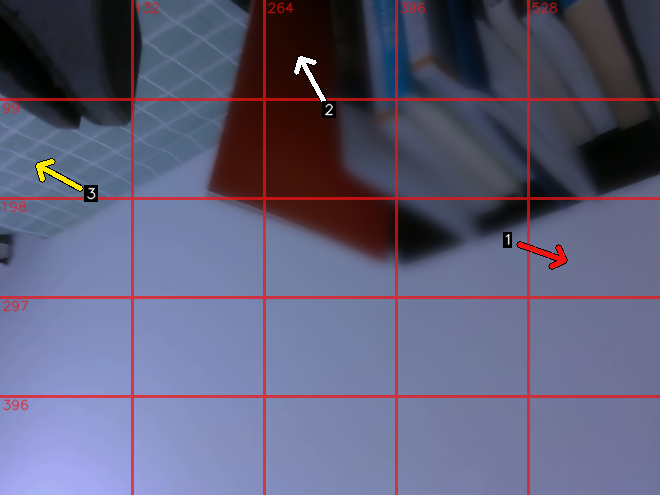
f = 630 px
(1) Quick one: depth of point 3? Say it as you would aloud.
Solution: Eighty-five centimetres.
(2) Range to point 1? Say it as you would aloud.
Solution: Fifty-one centimetres.
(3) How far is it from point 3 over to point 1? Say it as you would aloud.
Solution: Sixty-nine centimetres.
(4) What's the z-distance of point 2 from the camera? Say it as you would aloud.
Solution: Fifty-one centimetres.
